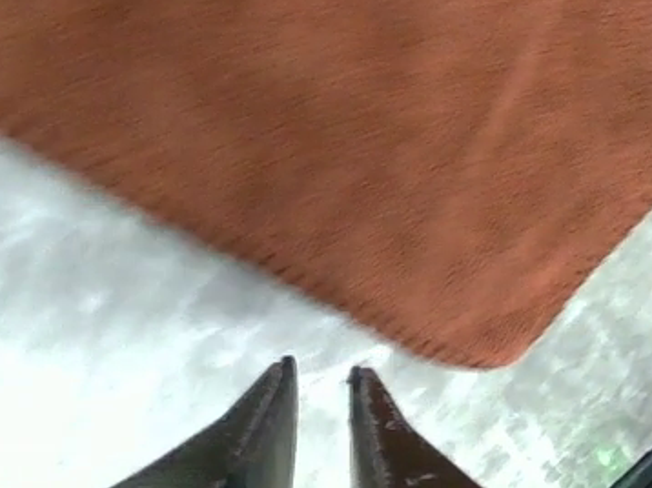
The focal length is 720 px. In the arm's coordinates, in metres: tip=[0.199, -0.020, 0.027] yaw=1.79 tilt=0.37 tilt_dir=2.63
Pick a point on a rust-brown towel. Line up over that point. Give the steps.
Rust-brown towel: at (412, 81)
Going straight down, the gripper lands at: (301, 315)
Error right in the image ≈ 0.024 m
Error up in the image ≈ 0.054 m
Image right, in the arm's axes = (cos(yaw), sin(yaw)) = (cos(1.79), sin(1.79)) = (-0.217, 0.976)
Image up, in the arm's axes = (-sin(yaw), cos(yaw)) = (-0.976, -0.217)
Move = error right × image right + error up × image up = 0.024 × (-0.217, 0.976) + 0.054 × (-0.976, -0.217) = (-0.058, 0.012) m
Target = tip + move = (0.199, -0.020) + (-0.058, 0.012) = (0.141, -0.008) m
Length of the move = √((-0.058)² + 0.012²) = 0.059 m
Already lined up (within 0.02 m)? 0.059 ≥ 0.02, so no
